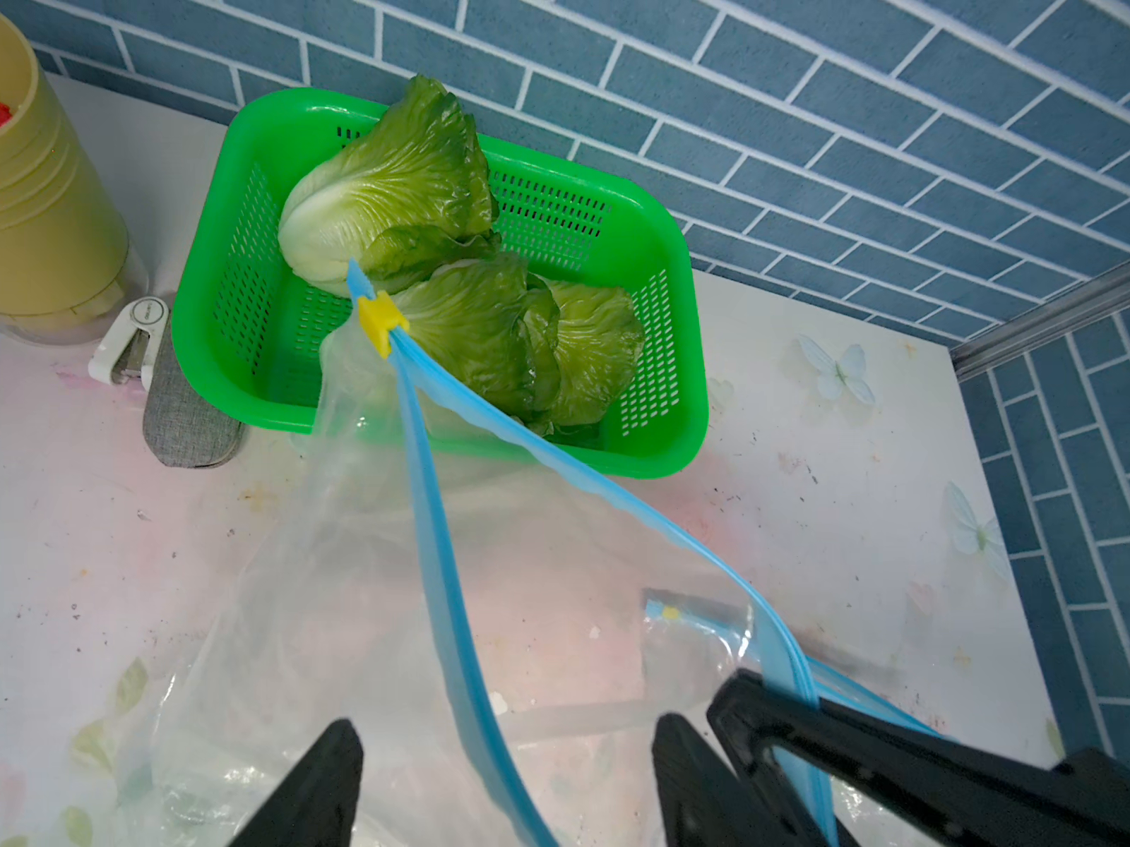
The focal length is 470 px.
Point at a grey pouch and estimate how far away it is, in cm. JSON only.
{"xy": [187, 418], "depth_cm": 32.8}
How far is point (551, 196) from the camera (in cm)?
42.6
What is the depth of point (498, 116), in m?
0.434
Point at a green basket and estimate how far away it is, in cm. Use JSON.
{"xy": [673, 441], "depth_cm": 36.5}
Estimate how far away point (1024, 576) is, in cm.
58.0
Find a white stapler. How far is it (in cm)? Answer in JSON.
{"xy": [129, 340], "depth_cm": 34.4}
